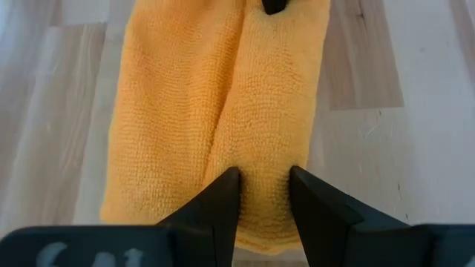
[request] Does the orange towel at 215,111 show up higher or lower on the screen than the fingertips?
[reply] The orange towel at 215,111 is higher in the photo.
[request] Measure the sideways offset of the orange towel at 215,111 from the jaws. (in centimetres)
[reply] From here, 2.2 cm left.
